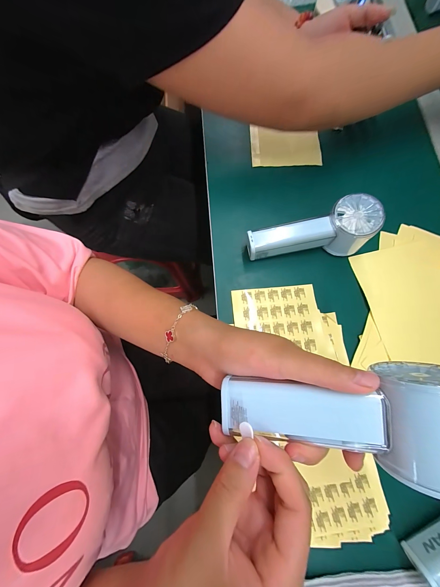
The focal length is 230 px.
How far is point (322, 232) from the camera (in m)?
0.256
